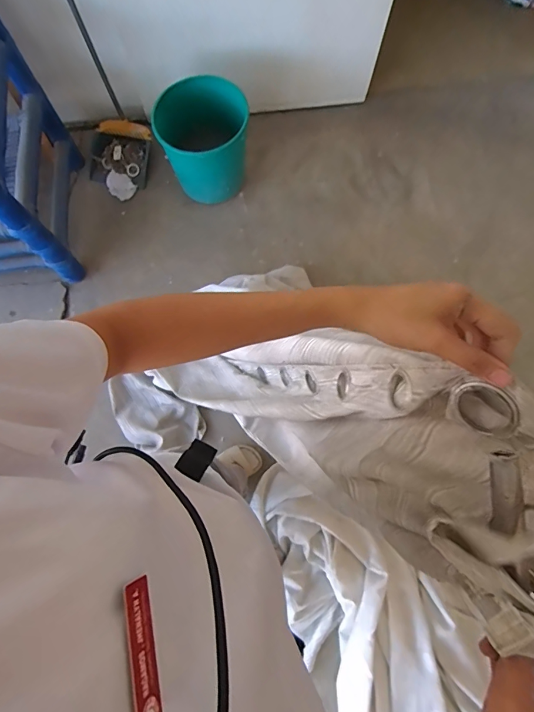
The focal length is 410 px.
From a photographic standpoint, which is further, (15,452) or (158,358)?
(158,358)

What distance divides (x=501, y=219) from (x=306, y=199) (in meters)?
0.77

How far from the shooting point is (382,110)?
70.94 inches

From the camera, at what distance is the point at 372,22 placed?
4.910 ft

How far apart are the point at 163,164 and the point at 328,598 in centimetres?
178.1

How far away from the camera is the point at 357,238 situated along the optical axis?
1717mm

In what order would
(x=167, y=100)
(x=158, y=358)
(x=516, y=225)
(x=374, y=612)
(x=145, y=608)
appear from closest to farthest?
(x=145, y=608)
(x=158, y=358)
(x=374, y=612)
(x=167, y=100)
(x=516, y=225)

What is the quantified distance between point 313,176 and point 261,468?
122.5 centimetres

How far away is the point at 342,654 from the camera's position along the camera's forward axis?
4.260 ft

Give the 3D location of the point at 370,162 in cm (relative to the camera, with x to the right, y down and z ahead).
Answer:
(44.8, -84.5, 177.6)

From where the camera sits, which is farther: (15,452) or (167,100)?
(167,100)

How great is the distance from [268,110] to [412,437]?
1793 mm

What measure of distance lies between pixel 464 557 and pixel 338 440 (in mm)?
367

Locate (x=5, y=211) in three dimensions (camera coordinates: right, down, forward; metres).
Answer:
(-0.790, -0.438, 1.177)

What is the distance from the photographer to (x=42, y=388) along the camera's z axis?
0.27m

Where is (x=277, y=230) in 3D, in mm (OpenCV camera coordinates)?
(40, -524, 1699)

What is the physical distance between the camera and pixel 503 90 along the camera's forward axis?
1.83m

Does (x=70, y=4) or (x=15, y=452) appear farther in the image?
(x=70, y=4)

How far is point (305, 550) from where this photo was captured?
4.368 feet

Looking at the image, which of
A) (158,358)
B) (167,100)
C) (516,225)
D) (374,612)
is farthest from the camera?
(516,225)

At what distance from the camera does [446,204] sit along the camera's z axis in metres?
1.71

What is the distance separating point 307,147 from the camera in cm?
176.5

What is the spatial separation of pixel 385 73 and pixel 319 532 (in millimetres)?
1905
